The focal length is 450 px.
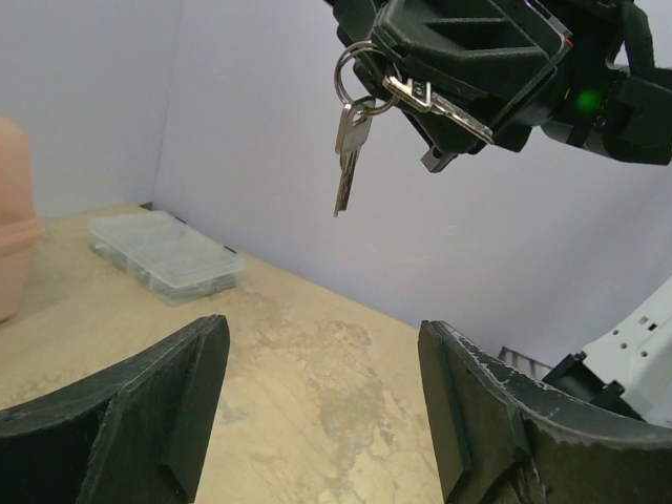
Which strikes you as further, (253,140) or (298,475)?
(253,140)

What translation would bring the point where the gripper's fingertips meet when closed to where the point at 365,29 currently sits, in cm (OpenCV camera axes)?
(1.8, -12.4, 5.1)

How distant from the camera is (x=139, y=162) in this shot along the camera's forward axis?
0.858 meters

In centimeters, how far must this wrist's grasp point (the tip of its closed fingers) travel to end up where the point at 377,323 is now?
59.0

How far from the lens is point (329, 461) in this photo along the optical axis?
0.439 metres

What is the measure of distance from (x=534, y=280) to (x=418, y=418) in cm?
31.0

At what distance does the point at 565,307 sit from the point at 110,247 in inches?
27.11

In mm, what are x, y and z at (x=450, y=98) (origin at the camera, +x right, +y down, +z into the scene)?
(41, -54, 159)

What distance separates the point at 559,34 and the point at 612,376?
1.143 feet

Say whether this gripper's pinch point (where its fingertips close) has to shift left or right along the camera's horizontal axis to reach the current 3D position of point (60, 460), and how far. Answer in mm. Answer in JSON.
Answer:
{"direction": "left", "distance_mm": 33}

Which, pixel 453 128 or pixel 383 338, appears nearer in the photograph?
pixel 453 128

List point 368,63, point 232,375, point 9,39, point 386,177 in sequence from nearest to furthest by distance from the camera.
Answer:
point 368,63
point 232,375
point 9,39
point 386,177

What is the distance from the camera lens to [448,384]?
109mm

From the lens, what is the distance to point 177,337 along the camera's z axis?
4.73 inches

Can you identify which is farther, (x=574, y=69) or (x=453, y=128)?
(x=574, y=69)

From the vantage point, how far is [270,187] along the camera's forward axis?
82.7cm

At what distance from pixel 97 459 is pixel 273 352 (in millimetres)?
514

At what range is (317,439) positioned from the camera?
1.516 ft

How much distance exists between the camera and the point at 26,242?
1.477ft

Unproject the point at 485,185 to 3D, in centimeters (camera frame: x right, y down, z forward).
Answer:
(23.0, -10.2, 69.0)

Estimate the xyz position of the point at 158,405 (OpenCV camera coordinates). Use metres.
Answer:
(-0.037, 0.032, 0.093)

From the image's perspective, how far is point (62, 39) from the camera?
2.050 feet

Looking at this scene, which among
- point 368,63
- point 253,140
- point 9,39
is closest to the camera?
point 368,63

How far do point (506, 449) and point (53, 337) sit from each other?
1.740ft

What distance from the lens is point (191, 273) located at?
2.068ft

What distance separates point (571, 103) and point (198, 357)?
0.855 feet

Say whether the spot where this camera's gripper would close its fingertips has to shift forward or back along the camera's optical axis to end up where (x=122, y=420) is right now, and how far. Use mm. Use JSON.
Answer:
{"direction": "back", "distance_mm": 70}
